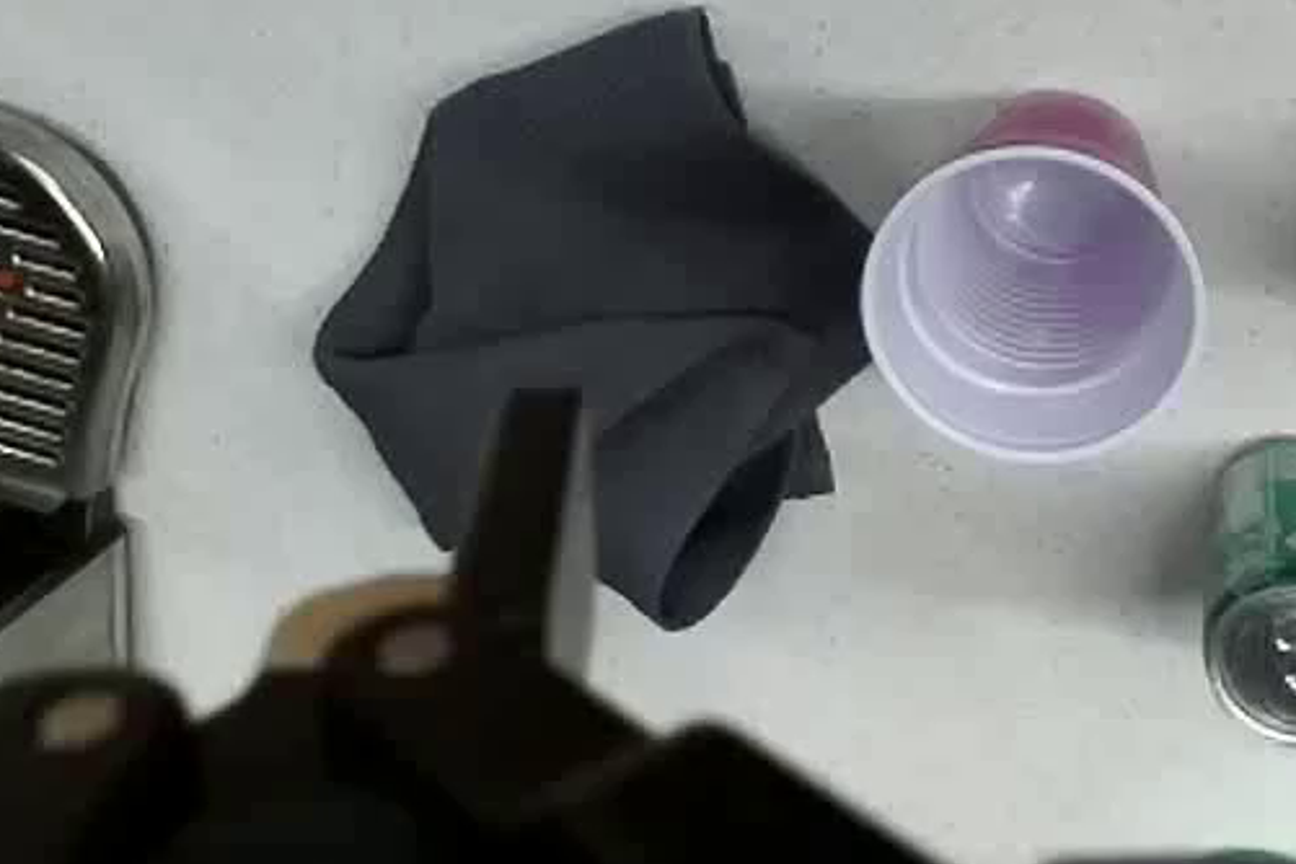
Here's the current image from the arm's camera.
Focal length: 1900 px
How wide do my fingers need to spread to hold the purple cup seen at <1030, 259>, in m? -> 0.095
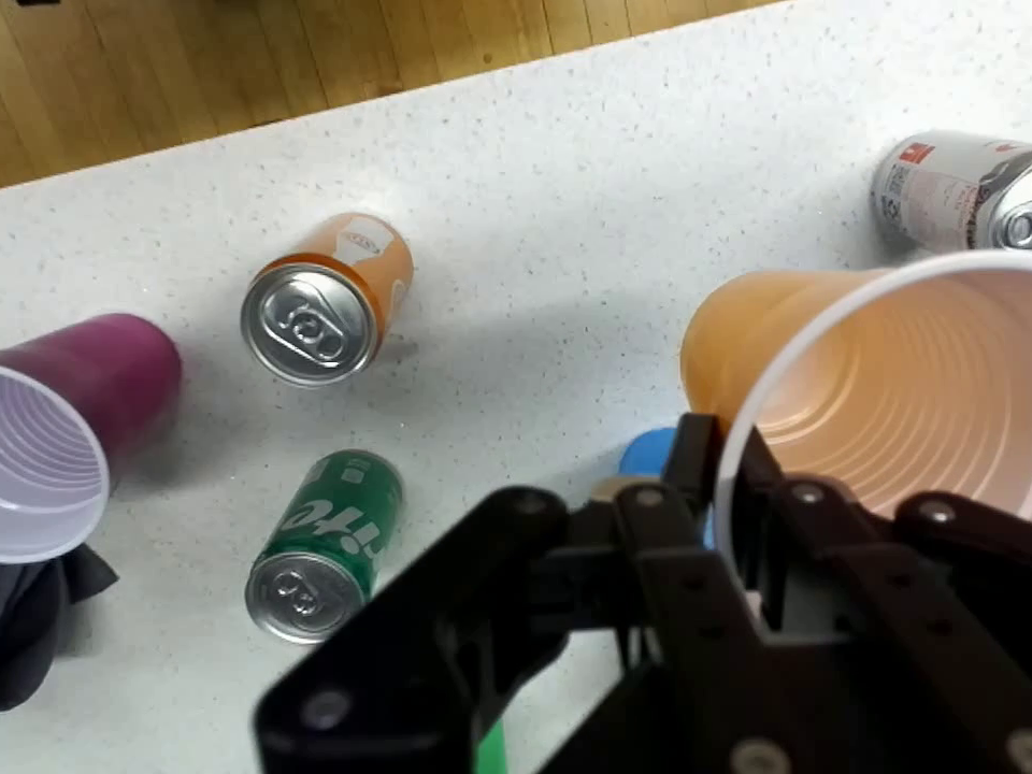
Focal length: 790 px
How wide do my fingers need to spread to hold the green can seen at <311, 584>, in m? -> 0.054
